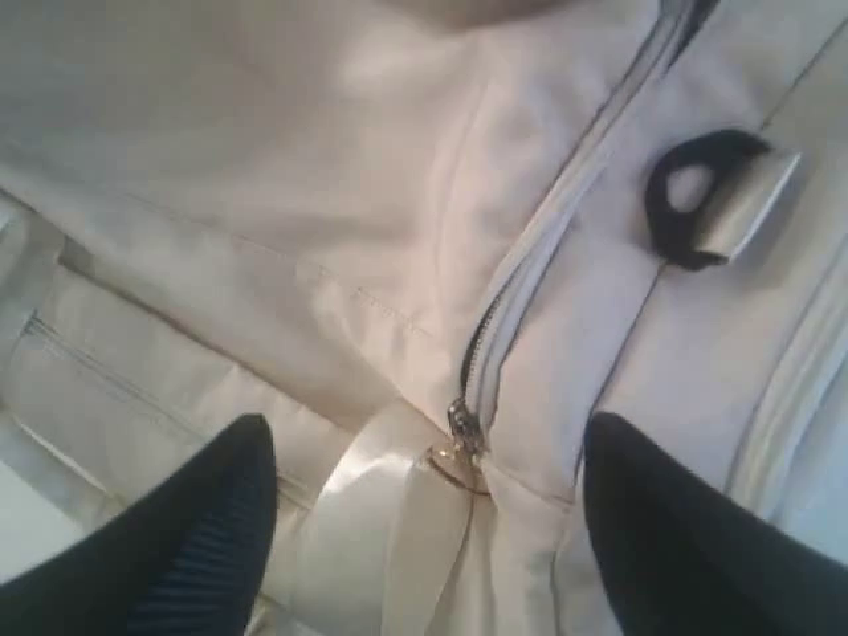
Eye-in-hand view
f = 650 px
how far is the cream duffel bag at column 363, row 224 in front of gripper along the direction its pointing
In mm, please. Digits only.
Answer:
191
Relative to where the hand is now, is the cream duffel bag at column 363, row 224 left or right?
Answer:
left
